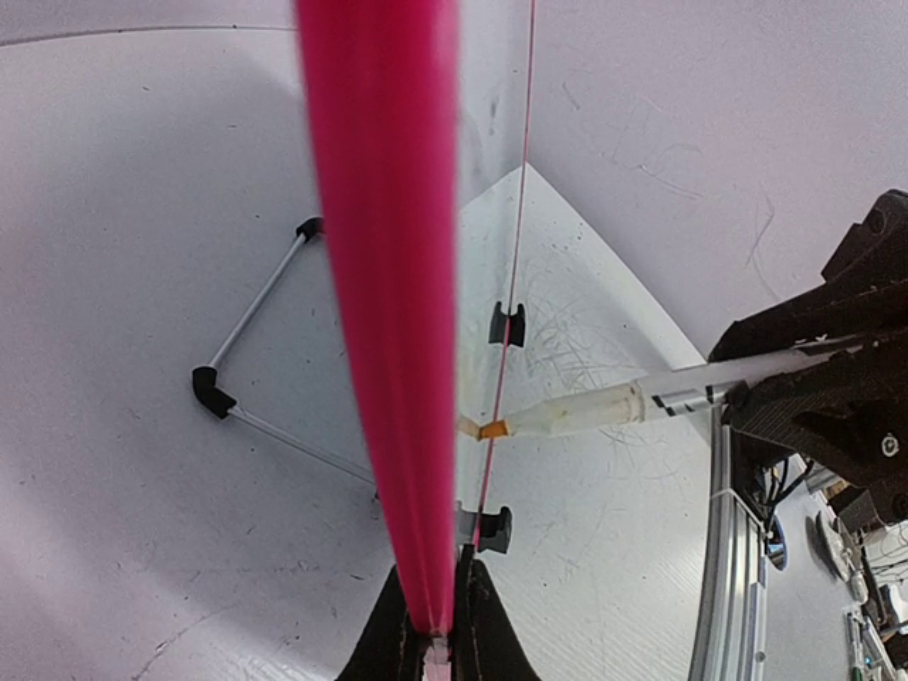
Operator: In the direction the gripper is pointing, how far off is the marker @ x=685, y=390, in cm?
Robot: About 2.1 centimetres
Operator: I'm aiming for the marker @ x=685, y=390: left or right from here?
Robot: Right
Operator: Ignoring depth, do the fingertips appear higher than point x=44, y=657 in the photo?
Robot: Yes
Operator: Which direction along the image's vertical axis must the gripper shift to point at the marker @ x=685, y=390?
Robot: Up
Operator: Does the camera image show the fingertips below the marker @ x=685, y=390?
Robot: Yes
